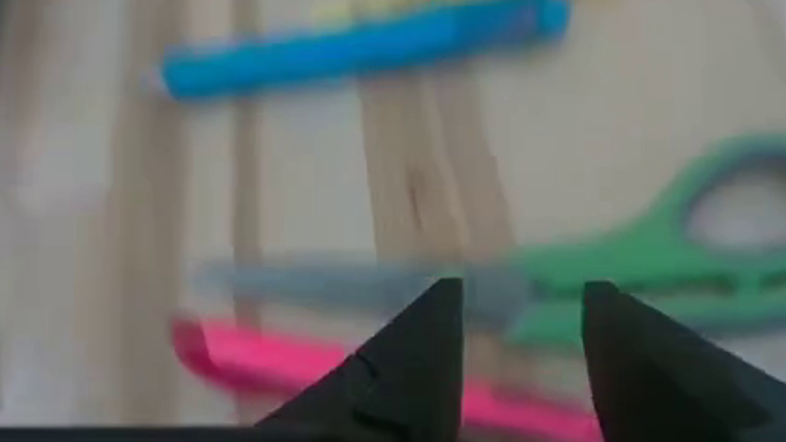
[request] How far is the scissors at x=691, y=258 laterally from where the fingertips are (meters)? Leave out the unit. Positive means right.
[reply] 0.046
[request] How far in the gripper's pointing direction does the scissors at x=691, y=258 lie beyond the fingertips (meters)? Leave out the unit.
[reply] 0.042
